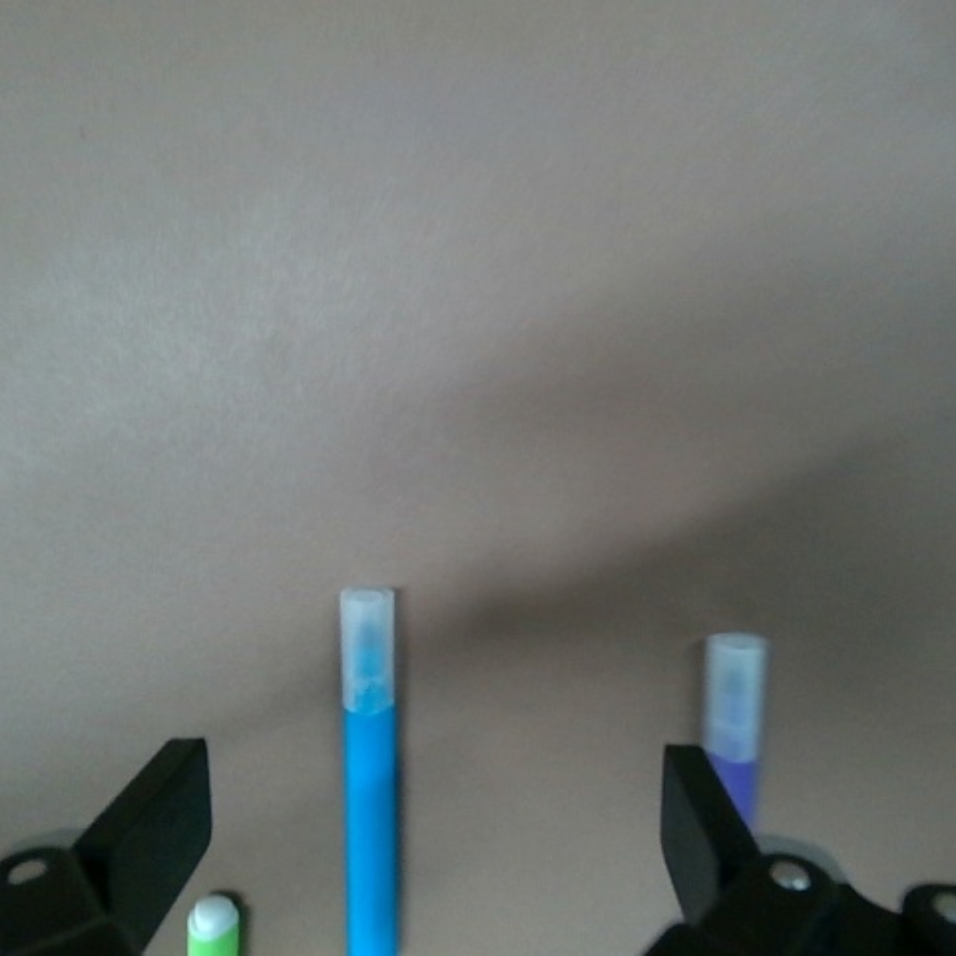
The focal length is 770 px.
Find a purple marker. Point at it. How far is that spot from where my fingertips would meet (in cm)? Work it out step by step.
Where the fingertips would meet: at (444, 761), depth: about 16.4 cm
Purple marker: at (733, 719), depth: about 22.8 cm
Ahead = object depth - fingertip depth = 22.8 - 16.4 = 6.4 cm
Right of the fingertips: about 8.2 cm
Down from the fingertips: about 1.1 cm
Total distance = sqrt(ahead^2 + right^2 + down^2) = sqrt(6.4^2 + 8.2^2 + 1.1^2) = 10.5 cm
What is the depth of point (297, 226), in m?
0.214
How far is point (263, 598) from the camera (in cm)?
23.4
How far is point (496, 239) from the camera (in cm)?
21.4
